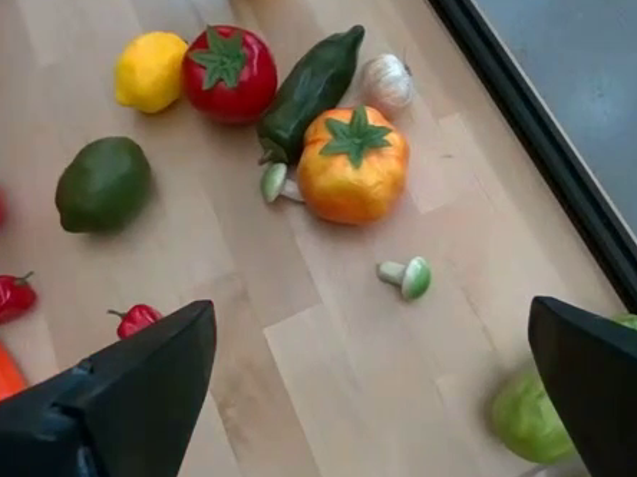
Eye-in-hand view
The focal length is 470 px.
Query: Work out which of the orange pepper @ (x=352, y=171) and the yellow lemon @ (x=148, y=68) is closer to the camera.
Result: the orange pepper
Query: To pick up the tomato @ (x=228, y=68), how wide is it across?
Result: 6.7 cm
Query: Planning a pinch grasp on the orange pepper @ (x=352, y=171): how wide is it?
Result: 6.9 cm
Query: Quick check: width of the garlic bulb?
Result: 3.7 cm
Query: Work out how far the green fruit @ (x=104, y=184) is from the yellow lemon @ (x=148, y=68).
Result: 9.7 cm
